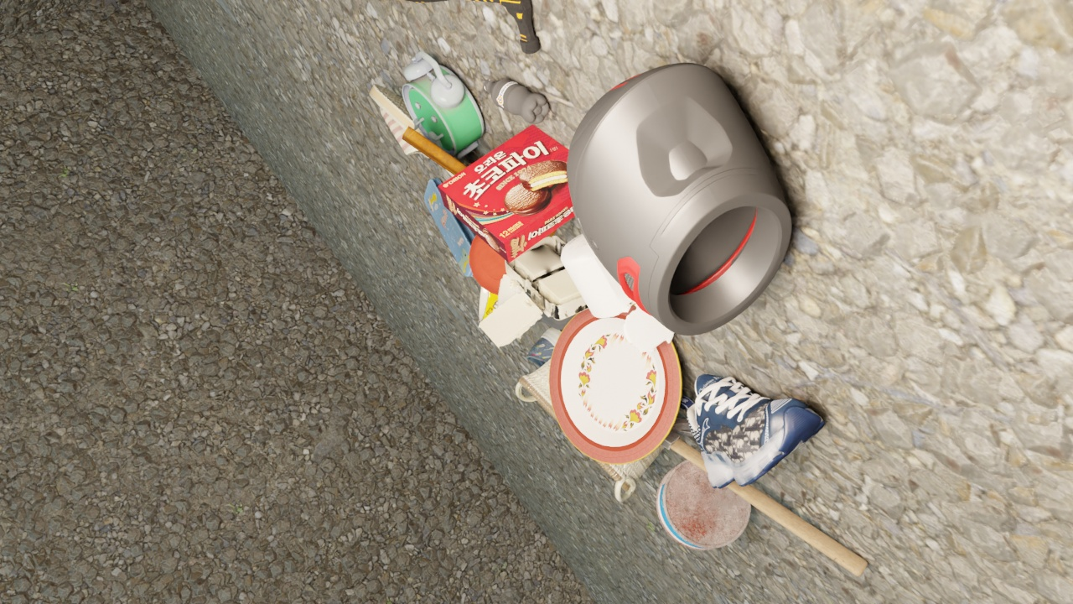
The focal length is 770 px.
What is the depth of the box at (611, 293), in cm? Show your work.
Edges: (563, 247), (656, 348)
True span across the view ≈ 17.7 cm
Span in pixels = √((656 − 563)² + (348 − 247)²) = 137 px
Distance from the camera = focal length × true span / span in pixels = 770 × 17.7 / 137 = 99.5 cm
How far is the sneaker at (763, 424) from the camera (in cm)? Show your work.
Edges: (687, 421), (824, 421)
True span across the view ≈ 16.5 cm
Span in pixels = 824 − 687 = 137 px
Distance from the camera = focal length × true span / span in pixels = 770 × 16.5 / 137 = 92.7 cm
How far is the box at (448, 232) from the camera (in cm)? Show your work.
Edges: (425, 190), (472, 272)
True span across the view ≈ 17.1 cm
Span in pixels = √((472 − 425)² + (272 − 190)²) = 95 px
Distance from the camera = focal length × true span / span in pixels = 770 × 17.1 / 95 = 138.6 cm
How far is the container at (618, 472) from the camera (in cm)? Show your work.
Edges: (517, 381), (644, 472)
True span across the view ≈ 25.1 cm
Span in pixels = √((644 − 517)² + (472 − 381)²) = 156 px
Distance from the camera = focal length × true span / span in pixels = 770 × 25.1 / 156 = 123.9 cm
